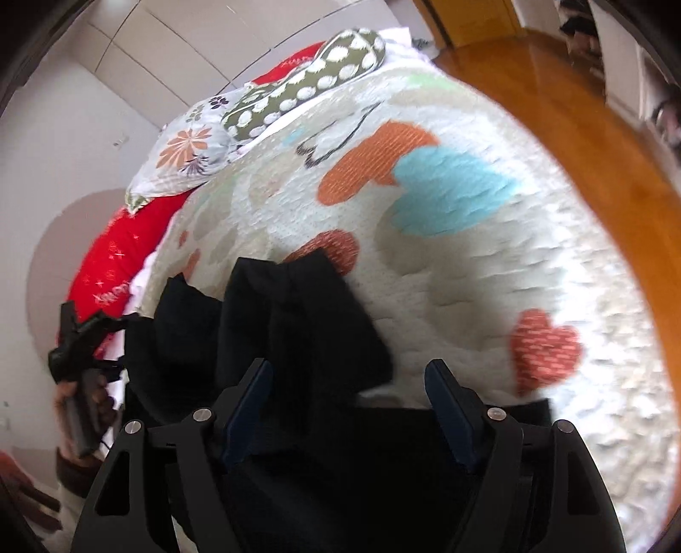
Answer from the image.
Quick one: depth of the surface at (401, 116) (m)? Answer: 0.220 meters
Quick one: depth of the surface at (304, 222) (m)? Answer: 0.225 meters
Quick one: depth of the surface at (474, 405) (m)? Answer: 0.077 meters
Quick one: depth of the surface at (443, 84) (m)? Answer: 0.264 meters
